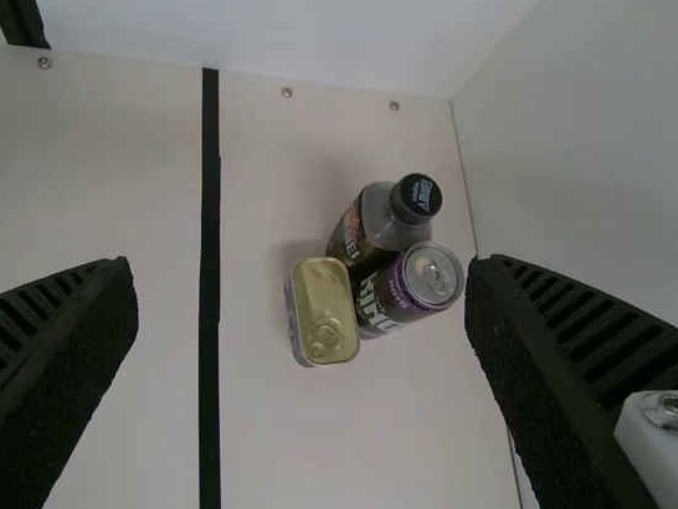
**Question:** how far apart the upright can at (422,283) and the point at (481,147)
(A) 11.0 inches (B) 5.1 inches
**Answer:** A

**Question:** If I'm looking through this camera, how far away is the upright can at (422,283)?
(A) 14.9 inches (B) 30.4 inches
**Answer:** A

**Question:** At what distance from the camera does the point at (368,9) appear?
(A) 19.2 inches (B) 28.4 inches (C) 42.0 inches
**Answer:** A

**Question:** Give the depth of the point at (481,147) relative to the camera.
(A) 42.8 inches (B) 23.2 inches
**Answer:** B

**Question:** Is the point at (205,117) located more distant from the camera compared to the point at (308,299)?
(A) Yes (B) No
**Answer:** A

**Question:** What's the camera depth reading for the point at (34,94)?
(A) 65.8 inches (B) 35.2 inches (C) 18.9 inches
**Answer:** C

